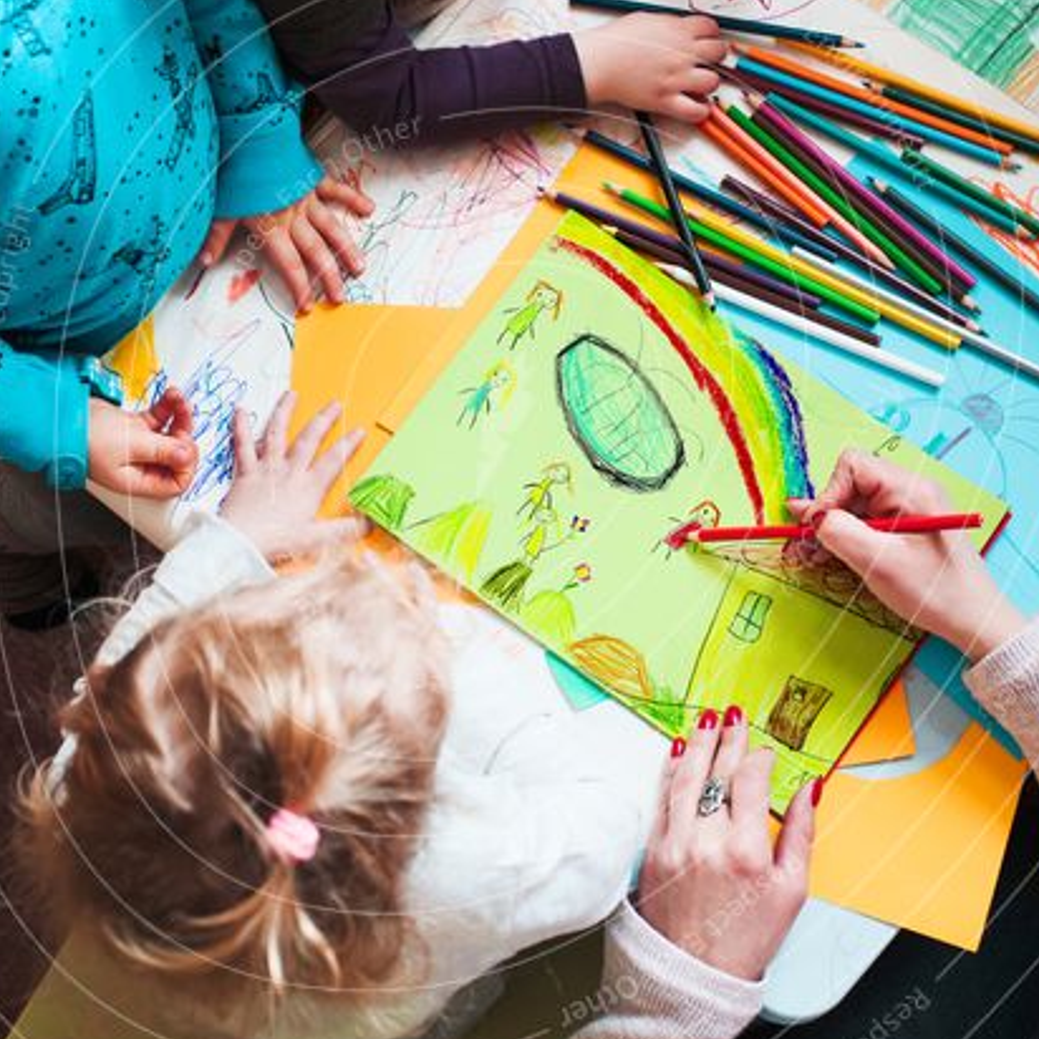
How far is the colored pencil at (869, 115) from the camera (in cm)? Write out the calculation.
Edge pixels: (723, 63), (1017, 157)
Real size parallel to the image plane ≈ 15.5 cm
Apparent size = √((1017 − 723)² + (157 − 63)²) = 309 px
Focal length ≈ 1690 px
Distance = focal length × real size ÷ apparent size = 1690 × 15.5 ÷ 309 = 84.8 cm
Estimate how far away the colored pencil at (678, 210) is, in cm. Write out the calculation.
Edge pixels: (641, 115), (709, 304)
Real size parallel to the image plane ≈ 9.9 cm
Apparent size = √((709 − 641)² + (304 − 115)²) = 201 px
Distance = focal length × real size ÷ apparent size = 1690 × 9.9 ÷ 201 = 83.2 cm
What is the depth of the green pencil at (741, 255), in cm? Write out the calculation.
Edge pixels: (603, 183), (878, 313)
Real size parallel to the image plane ≈ 14.9 cm
Apparent size = √((878 − 603)² + (313 − 183)²) = 304 px
Distance = focal length × real size ÷ apparent size = 1690 × 14.9 ÷ 304 = 82.8 cm
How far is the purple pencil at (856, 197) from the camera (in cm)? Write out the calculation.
Edge pixels: (754, 112), (965, 300)
Real size parallel to the image plane ≈ 13.9 cm
Apparent size = √((965 − 754)² + (300 − 112)²) = 283 px
Distance = focal length × real size ÷ apparent size = 1690 × 13.9 ÷ 283 = 83.0 cm
